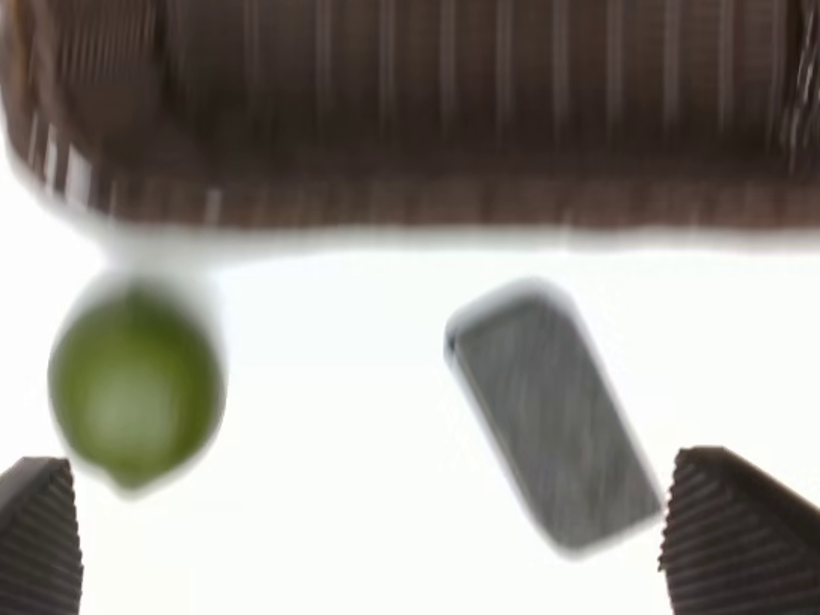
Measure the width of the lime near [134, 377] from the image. 2.4 in
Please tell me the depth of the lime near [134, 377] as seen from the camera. 11.5 in
